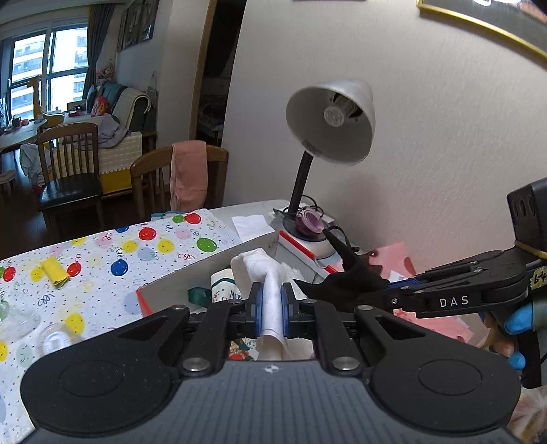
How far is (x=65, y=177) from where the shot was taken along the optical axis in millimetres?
1251

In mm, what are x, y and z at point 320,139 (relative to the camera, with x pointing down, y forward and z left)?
(-143, 398, -81)

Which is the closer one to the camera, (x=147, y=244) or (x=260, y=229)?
(x=147, y=244)

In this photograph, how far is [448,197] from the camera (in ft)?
1.583

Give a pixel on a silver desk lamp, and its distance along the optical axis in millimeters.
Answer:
(330, 120), 364 millimeters

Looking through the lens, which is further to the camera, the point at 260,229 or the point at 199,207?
the point at 199,207

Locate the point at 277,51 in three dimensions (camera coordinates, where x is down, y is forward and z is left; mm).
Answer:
(-602, 728, -22)

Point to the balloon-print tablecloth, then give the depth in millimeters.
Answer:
[103, 266], 429 millimeters

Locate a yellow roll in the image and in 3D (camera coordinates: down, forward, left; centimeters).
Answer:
(55, 272), at (8.8, 36.1, 41.9)

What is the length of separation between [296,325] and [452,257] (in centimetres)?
59.4

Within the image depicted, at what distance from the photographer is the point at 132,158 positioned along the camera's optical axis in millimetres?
1610

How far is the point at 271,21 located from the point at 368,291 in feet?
3.068

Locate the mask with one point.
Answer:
(345,273)

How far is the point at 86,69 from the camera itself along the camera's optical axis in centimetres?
275.8

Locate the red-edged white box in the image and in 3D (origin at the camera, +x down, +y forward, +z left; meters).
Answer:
(205, 273), at (0.072, 0.380, 0.099)

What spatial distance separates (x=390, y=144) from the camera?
0.562 metres

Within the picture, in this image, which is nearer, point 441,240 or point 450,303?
point 450,303

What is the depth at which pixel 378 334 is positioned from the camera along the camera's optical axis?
2.70 inches

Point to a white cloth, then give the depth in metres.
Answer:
[270, 290], 0.128 metres

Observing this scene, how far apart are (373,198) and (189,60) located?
5.734ft

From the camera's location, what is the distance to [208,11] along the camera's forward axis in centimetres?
138.0

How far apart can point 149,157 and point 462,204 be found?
1.003 metres

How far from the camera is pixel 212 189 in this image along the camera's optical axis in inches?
47.81
